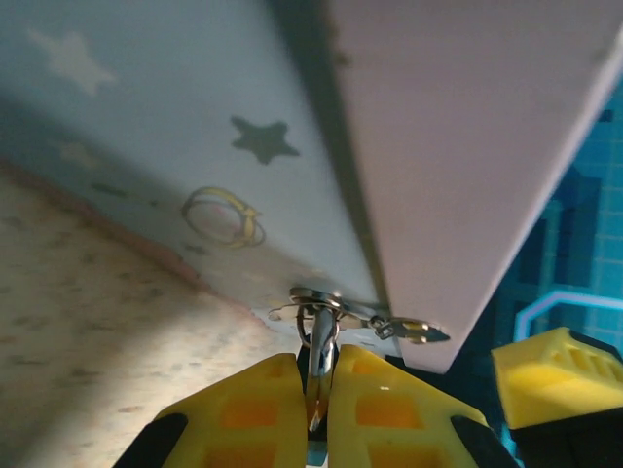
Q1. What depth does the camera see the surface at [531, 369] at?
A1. 0.148 meters

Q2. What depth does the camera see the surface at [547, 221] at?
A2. 0.614 meters

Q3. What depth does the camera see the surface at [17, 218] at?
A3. 0.065 meters

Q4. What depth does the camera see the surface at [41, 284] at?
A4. 0.070 meters

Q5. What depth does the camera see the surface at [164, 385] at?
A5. 0.107 meters

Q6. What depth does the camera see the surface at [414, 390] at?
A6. 0.070 meters

